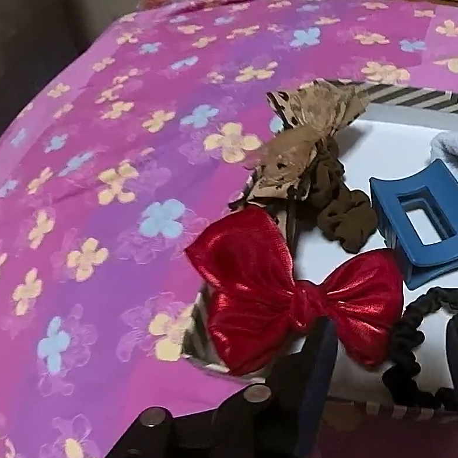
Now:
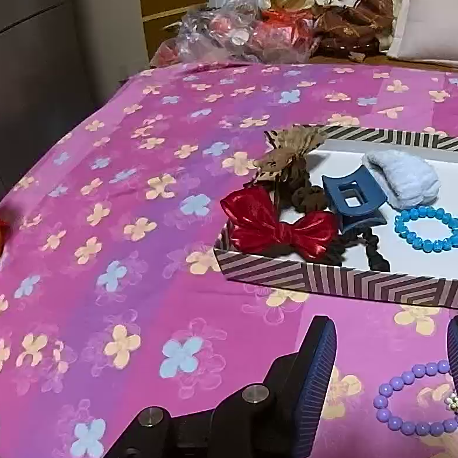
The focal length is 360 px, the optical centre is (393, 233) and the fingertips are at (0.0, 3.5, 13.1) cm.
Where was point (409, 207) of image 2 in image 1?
out of view
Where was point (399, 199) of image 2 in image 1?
out of view
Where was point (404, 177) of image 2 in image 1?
out of view
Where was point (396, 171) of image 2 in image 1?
out of view
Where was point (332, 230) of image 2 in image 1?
[393, 293]
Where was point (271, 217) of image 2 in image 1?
[282, 270]
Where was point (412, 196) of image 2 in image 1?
out of view
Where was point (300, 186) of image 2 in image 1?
[331, 200]
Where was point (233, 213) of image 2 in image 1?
[214, 274]
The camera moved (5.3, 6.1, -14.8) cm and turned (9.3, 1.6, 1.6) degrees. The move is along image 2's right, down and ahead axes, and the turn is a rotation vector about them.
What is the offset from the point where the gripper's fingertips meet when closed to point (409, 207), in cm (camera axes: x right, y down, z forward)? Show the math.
In image 1: out of view, so can't triangulate
Estimated depth ≈ 35.8 cm
Right of the camera = (x - centre x) × depth / focal length = (409 - 393) × 35.8 / 360 = 1.6 cm
Down from the camera = (y - centre y) × depth / focal length = (207 - 233) × 35.8 / 360 = -2.6 cm
Offset = (right, down, depth) - fingertips = (1.6, -2.6, 35.8) - (0.0, 3.5, 13.1) = (1.6, -6.1, 22.7) cm
Between the fingers? no
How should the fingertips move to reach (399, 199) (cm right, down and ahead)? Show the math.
In image 1: out of view, so can't triangulate
Estimated depth ≈ 35.4 cm
Right of the camera = (x - centre x) × depth / focal length = (399 - 393) × 35.4 / 360 = 0.6 cm
Down from the camera = (y - centre y) × depth / focal length = (199 - 233) × 35.4 / 360 = -3.3 cm
Offset = (right, down, depth) - fingertips = (0.6, -3.3, 35.4) - (0.0, 3.5, 13.1) = (0.6, -6.8, 22.3) cm
Between the fingers? no
